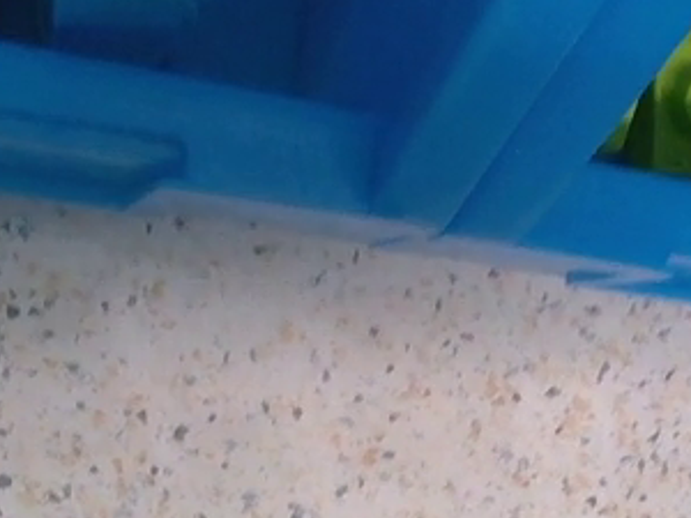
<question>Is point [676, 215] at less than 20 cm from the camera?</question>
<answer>Yes</answer>
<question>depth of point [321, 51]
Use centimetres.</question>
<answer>About 16.4 cm</answer>
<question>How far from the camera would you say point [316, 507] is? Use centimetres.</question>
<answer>About 18.2 cm</answer>
